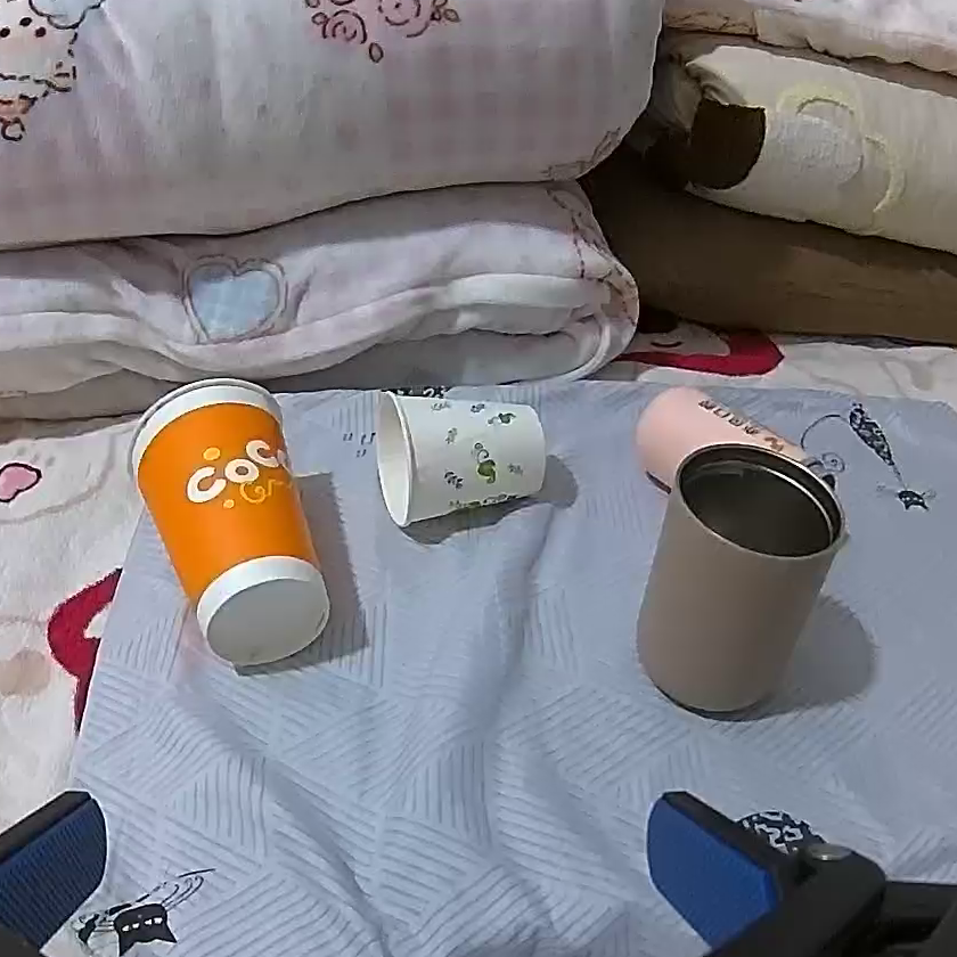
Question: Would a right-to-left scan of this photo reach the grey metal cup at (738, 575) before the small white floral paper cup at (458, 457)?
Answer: yes

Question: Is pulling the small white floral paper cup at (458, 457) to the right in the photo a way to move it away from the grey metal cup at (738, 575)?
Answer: no

